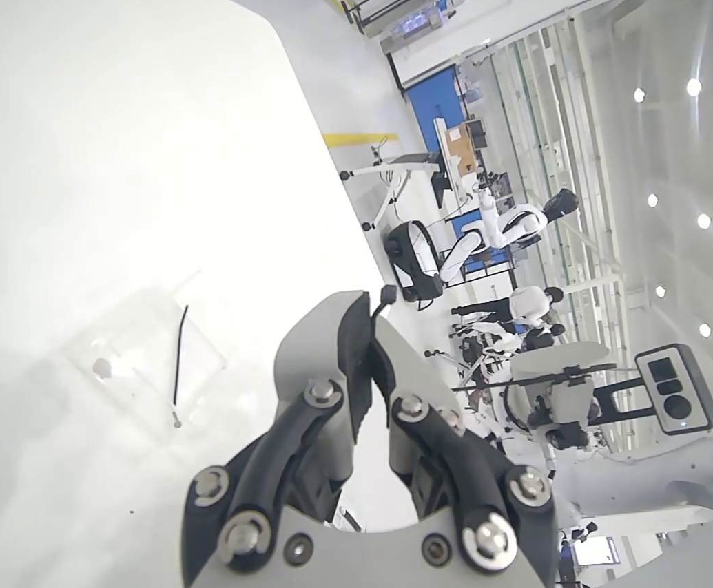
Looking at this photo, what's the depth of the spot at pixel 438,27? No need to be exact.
187 in.
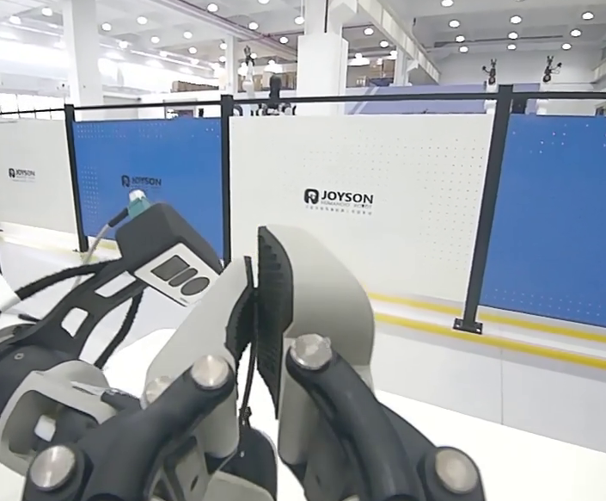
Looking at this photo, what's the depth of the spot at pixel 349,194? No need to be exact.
80 in.
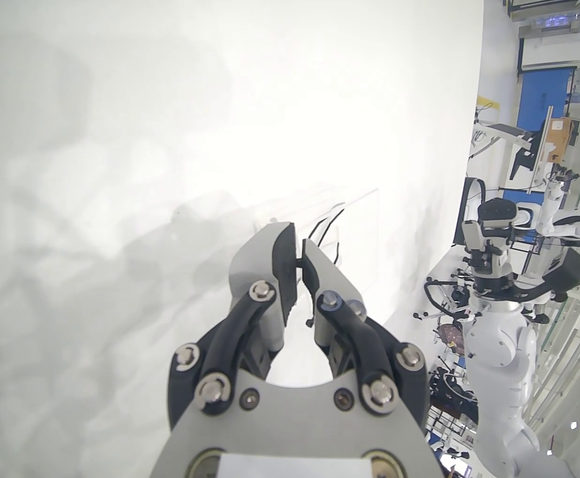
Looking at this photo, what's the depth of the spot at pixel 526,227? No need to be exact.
76 in.
